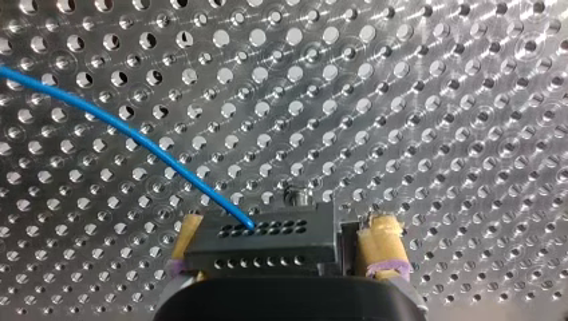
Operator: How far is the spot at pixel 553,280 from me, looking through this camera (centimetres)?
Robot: approximately 35.2 centimeters
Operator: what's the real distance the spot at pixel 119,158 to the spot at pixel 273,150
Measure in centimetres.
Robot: approximately 11.3 centimeters
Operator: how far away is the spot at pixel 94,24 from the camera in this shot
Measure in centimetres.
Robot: approximately 25.4 centimeters
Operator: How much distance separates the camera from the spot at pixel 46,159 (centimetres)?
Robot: approximately 28.9 centimeters
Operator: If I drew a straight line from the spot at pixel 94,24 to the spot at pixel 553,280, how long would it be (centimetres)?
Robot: approximately 41.2 centimeters
